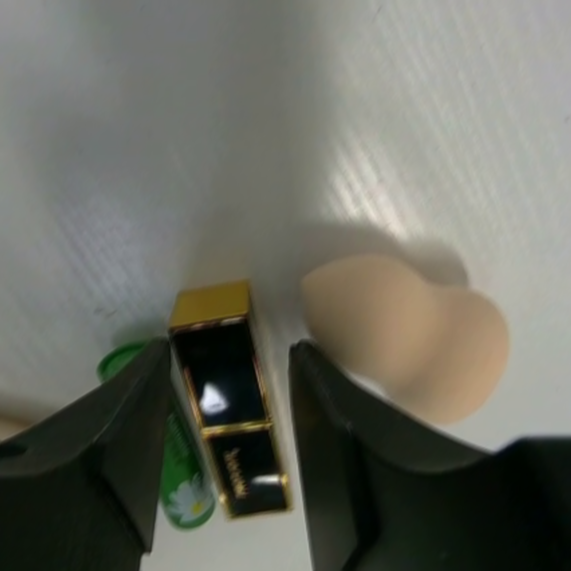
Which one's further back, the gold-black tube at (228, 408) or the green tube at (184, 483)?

The green tube

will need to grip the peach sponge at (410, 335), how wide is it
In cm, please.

3.1 cm

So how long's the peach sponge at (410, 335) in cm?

6.0 cm

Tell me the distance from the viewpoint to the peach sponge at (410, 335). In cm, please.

13.2 cm

